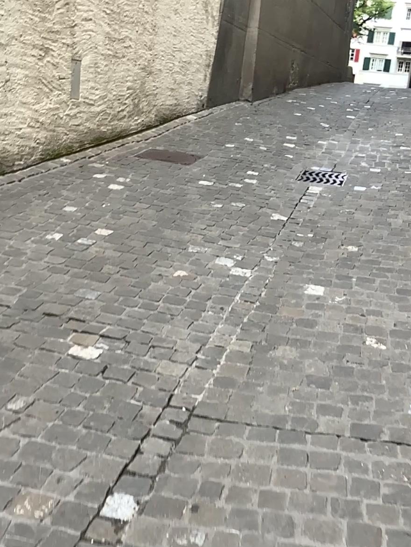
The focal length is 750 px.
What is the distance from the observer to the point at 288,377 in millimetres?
2841

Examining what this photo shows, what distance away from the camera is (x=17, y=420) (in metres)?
2.42

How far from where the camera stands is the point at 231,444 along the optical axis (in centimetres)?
239

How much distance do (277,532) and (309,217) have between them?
10.2 ft

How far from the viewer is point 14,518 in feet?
6.52

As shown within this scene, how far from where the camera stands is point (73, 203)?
15.4 feet

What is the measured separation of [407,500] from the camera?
213 cm

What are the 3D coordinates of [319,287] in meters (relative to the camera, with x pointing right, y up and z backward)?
(0.57, -0.07, -3.72)

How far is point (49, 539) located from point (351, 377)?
1361 mm

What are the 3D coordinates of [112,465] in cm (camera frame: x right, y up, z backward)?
(-28, -57, -224)

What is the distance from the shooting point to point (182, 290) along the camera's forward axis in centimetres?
357

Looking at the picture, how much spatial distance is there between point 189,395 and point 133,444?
1.23ft

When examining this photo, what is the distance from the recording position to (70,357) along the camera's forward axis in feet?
9.34

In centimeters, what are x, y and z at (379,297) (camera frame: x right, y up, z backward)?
(85, -12, -363)

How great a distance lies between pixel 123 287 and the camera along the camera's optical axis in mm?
3536
